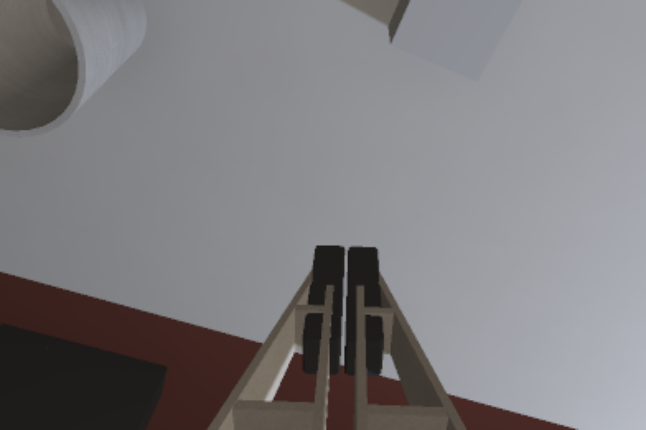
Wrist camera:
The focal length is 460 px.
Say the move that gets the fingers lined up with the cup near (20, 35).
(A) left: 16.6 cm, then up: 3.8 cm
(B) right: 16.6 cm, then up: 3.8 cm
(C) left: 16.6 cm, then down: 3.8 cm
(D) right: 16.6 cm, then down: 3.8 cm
(A) left: 16.6 cm, then up: 3.8 cm
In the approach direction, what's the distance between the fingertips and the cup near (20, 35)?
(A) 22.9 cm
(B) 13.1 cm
(B) 13.1 cm
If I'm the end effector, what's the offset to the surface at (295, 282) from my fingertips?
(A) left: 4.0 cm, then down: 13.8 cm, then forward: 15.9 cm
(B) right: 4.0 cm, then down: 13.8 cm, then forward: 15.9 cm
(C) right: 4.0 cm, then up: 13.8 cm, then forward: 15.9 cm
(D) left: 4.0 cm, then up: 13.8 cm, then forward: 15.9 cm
(A) left: 4.0 cm, then down: 13.8 cm, then forward: 15.9 cm
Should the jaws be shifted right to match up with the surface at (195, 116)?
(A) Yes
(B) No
(B) No
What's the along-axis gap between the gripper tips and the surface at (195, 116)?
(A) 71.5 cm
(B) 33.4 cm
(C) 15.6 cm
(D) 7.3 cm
(C) 15.6 cm
